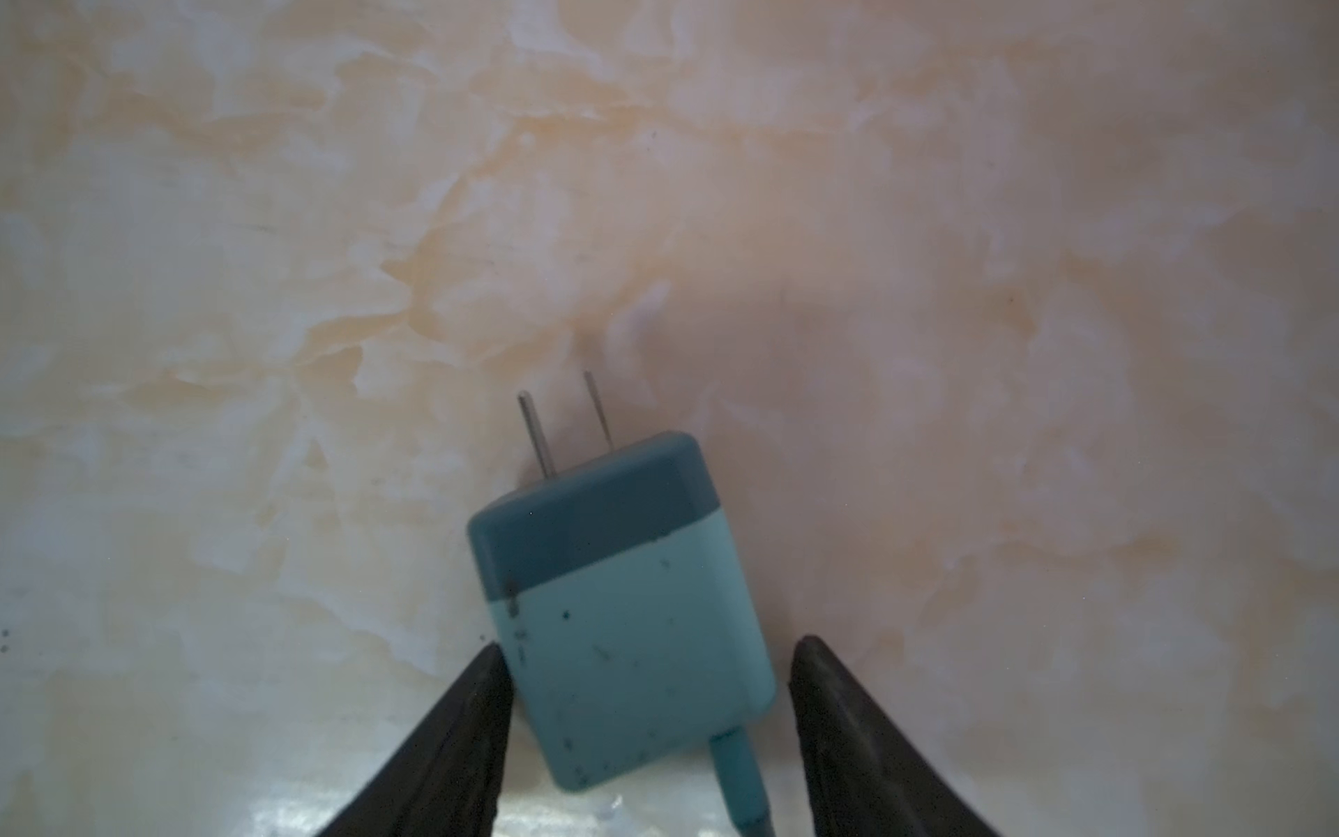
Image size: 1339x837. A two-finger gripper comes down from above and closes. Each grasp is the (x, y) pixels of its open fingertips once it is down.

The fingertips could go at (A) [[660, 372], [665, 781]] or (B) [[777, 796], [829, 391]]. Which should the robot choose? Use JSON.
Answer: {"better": "A", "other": "slips"}

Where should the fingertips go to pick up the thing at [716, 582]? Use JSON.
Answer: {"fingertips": [[473, 638], [775, 521]]}

